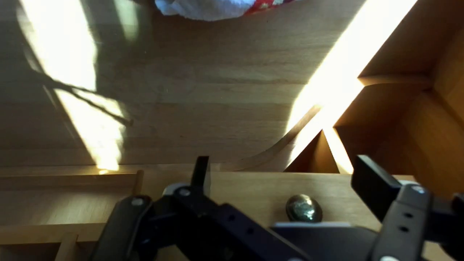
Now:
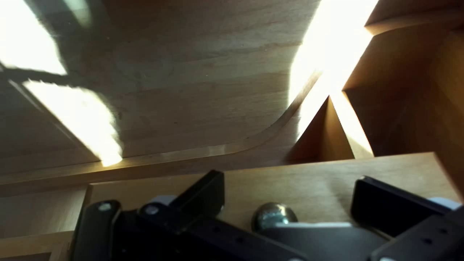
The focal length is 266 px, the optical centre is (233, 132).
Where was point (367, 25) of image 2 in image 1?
[359, 77]
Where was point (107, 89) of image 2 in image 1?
[128, 97]
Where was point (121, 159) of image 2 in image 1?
[117, 165]
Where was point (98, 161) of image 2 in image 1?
[94, 164]
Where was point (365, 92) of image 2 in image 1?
[353, 131]
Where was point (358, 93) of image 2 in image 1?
[346, 131]
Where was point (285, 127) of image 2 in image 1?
[279, 153]
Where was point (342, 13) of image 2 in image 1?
[342, 64]
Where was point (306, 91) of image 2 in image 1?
[303, 124]
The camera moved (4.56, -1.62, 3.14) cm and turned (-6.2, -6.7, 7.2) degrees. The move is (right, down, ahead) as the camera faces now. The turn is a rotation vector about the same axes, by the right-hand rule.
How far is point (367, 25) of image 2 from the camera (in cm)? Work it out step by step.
Match in image 1: (359, 77)
Lens distortion: small
With the camera's turn undone = (359, 77) rotated by (6.2, 6.7, -7.2) degrees = (394, 22)
Parallax in x = 394 − 367 = 27 px
Pixels from centre = 394 − 233 = 161 px
Depth = (focal length × move right − pixels from centre × move ahead) ÷ parallax = (266 × 4.56 − 161 × 3.14) ÷ 27 = (1212.96 − 505.54) ÷ 27 = 707.42 ÷ 27 = 26.2 cm
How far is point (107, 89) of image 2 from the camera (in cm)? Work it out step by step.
Match in image 1: (128, 97)
Lens distortion: small
With the camera's turn undone = (128, 97) rotated by (6.2, 6.7, -7.2) degrees = (156, 81)
Parallax in x = 156 − 107 = 49 px
Pixels from centre = 156 − 233 = -77 px
Depth = (focal length × move right − pixels from centre × move ahead) ÷ parallax = (266 × 4.56 − (-77) × 3.14) ÷ 49 = (1212.96 − (-241.78)) ÷ 49 = 1454.74 ÷ 49 = 29.7 cm
